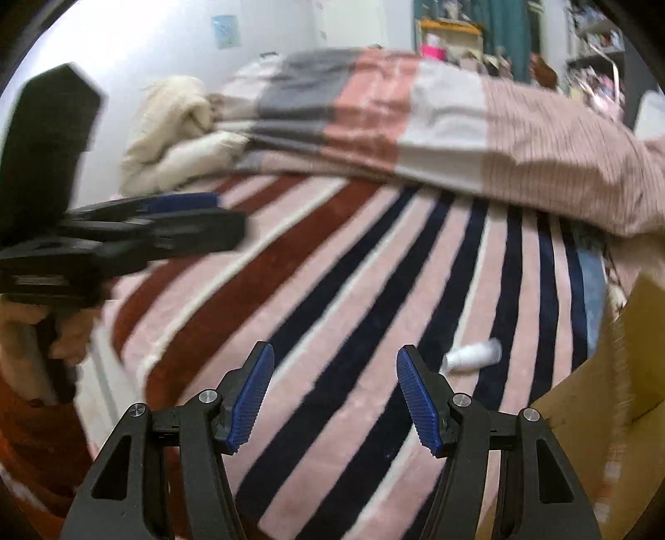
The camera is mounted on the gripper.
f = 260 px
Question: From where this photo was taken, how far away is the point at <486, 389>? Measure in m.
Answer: Around 0.200 metres.

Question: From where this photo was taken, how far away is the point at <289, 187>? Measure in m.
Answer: Around 0.487 metres.

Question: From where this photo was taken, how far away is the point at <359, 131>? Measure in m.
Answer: Around 0.438 metres.

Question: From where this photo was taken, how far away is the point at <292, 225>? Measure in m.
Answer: Around 0.394 metres.

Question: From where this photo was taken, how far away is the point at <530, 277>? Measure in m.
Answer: Around 0.285 metres.

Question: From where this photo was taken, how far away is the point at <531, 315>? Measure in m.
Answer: Around 0.245 metres.

